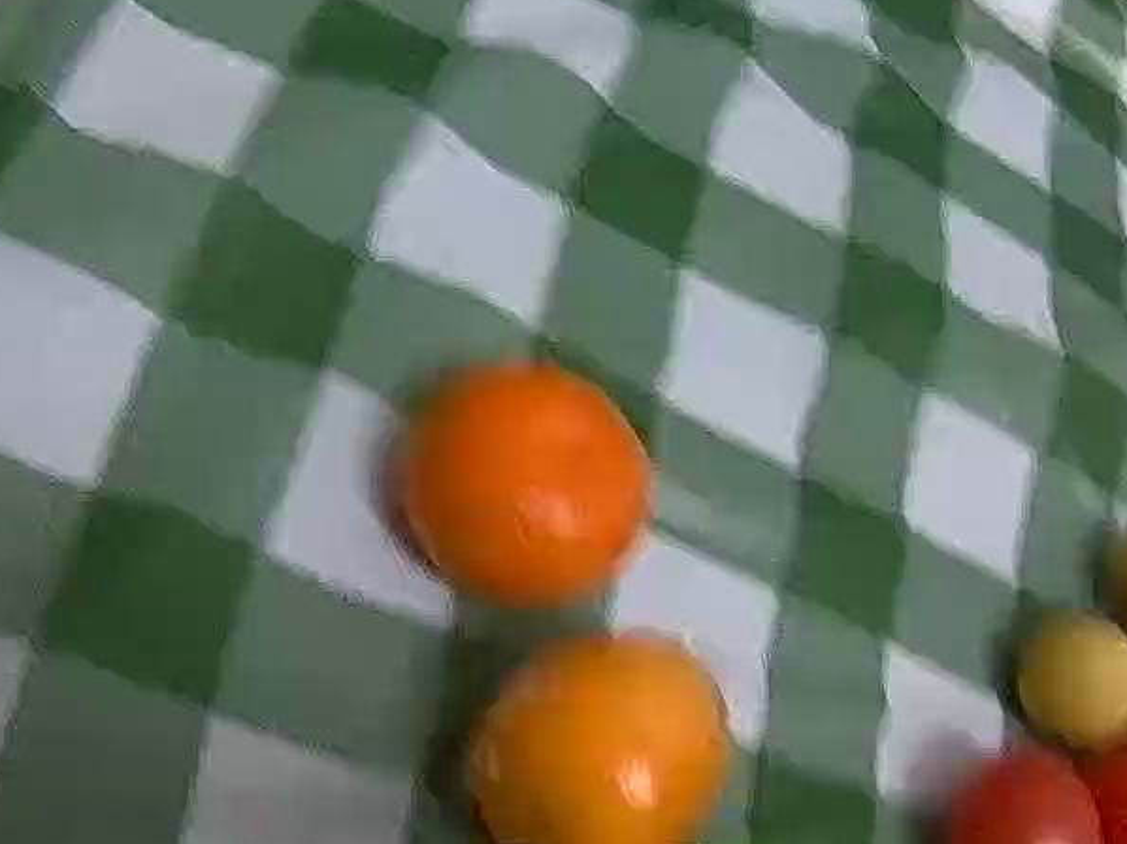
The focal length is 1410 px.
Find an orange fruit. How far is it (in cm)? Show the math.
Position in the image: (519, 468)
Opposite edges: (398, 483), (649, 483)
Span in the image = 649 - 398 = 251 px
Physical span ≈ 3.9 cm
Distance = focal length × physical span / span in the image = 1410 × 3.9 / 251 = 21.9 cm
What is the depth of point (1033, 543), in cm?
30.3
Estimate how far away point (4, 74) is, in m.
0.210
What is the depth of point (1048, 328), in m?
0.323
